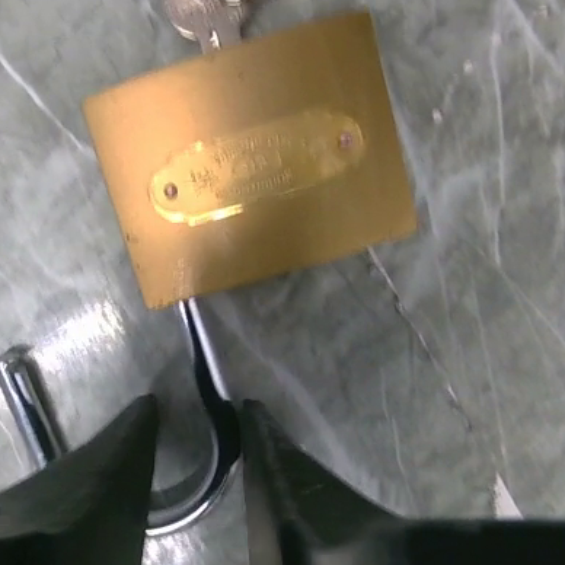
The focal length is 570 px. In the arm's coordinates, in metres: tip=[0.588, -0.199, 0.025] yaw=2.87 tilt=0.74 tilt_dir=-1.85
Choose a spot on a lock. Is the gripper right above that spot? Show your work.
Lock: pixel (251, 156)
Going straight down, the gripper lands at: (200, 407)
Offset right in the picture ≈ 0.012 m
Offset up in the picture ≈ 0.061 m
Picture right, in the arm's axes = (cos(yaw), sin(yaw)) = (cos(2.87), sin(2.87)) = (-0.963, 0.268)
Picture up, in the arm's axes = (-sin(yaw), cos(yaw)) = (-0.268, -0.963)
Move = offset right × picture right + offset up × picture up = 0.012 × (-0.963, 0.268) + 0.061 × (-0.268, -0.963) = (-0.028, -0.056) m
Goal = tip + move = (0.588, -0.199) + (-0.028, -0.056) = (0.560, -0.255) m
Length of the move = √((-0.028)² + (-0.056)²) = 0.063 m
Lined up (within 0.02 m)? 0.063 ≥ 0.02, so no
